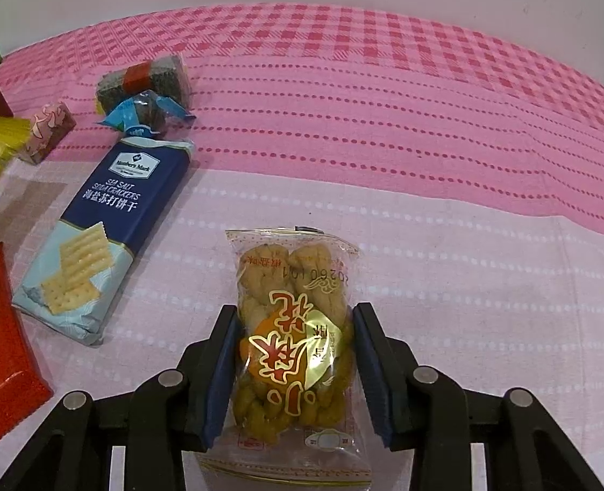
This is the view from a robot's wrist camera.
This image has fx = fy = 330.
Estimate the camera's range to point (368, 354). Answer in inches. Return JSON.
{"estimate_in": 3.6}

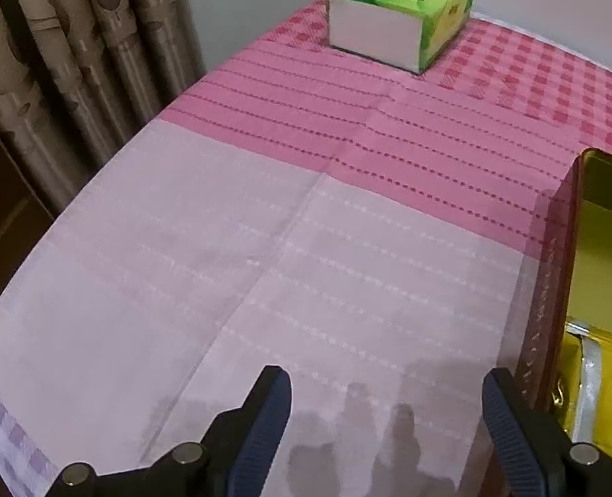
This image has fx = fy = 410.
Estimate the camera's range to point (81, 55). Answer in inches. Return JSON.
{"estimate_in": 22.0}

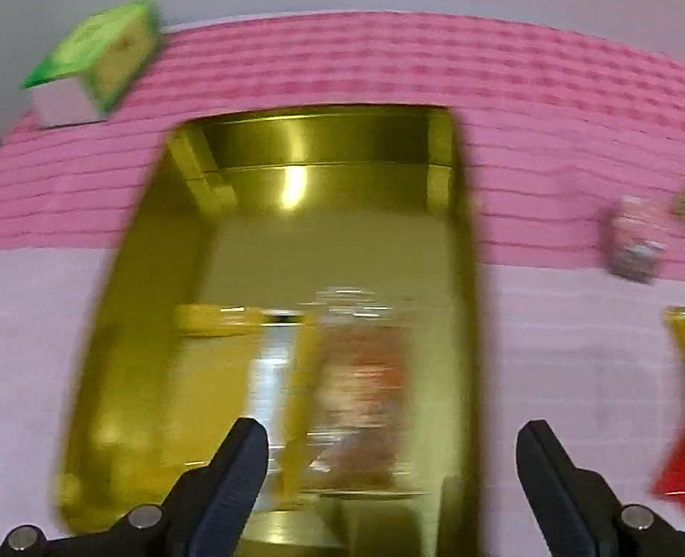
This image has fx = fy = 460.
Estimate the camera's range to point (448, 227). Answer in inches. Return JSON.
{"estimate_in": 10.1}

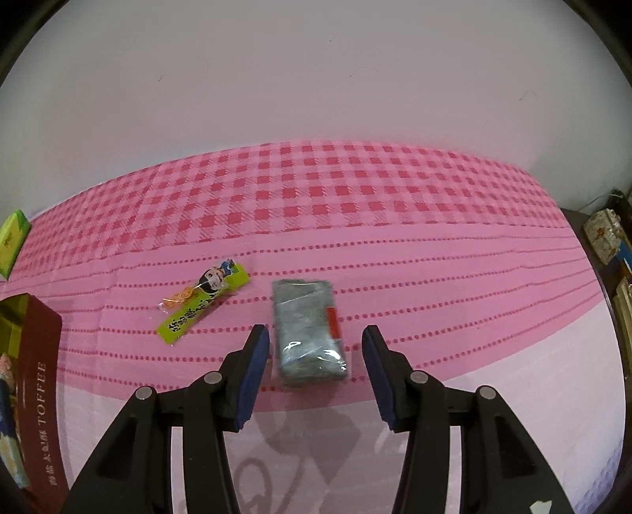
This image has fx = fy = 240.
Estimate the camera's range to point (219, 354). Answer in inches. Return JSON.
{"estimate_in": 5.6}

